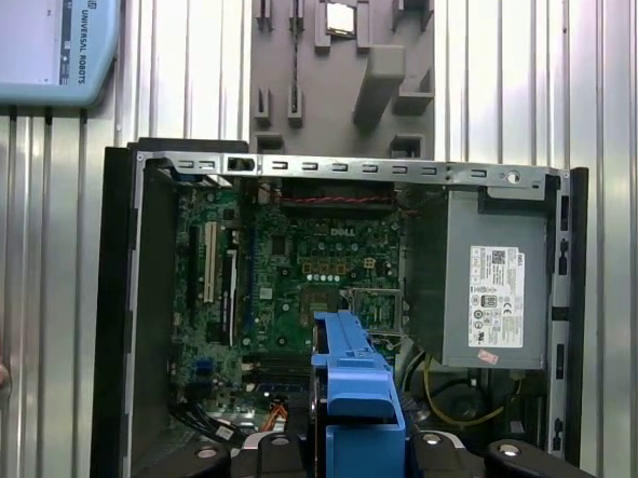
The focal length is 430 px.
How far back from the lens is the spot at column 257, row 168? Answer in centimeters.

Approx. 31.3 cm.

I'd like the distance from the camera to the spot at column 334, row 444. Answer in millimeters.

Approx. 116 mm.

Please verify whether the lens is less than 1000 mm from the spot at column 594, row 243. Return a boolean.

True

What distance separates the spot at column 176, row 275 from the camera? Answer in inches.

Approx. 18.3 in.

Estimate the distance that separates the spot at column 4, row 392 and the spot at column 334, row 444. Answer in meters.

Approx. 0.509 m.

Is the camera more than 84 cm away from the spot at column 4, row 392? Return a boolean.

False

